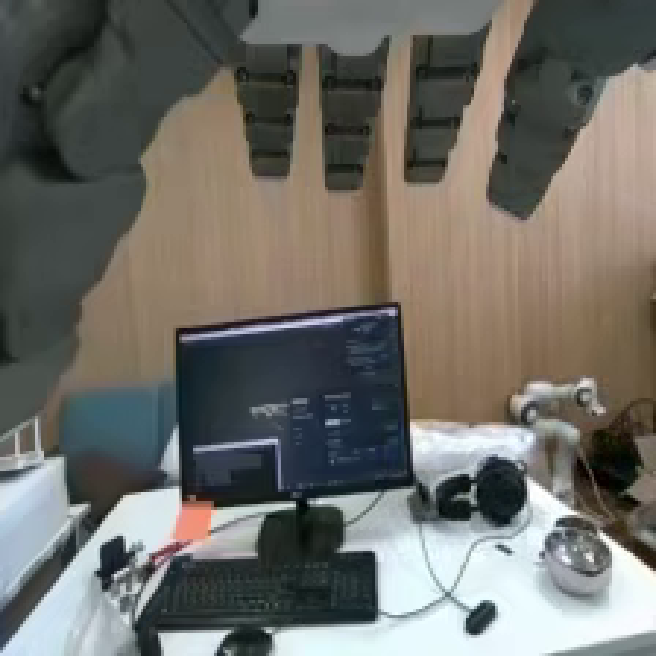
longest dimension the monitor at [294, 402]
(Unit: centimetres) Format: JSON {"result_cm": 53.7}
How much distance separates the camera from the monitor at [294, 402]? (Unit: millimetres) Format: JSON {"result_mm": 944}
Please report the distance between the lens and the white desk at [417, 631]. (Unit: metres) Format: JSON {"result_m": 0.673}
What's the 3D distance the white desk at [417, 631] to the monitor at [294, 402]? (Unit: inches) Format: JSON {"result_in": 17.2}
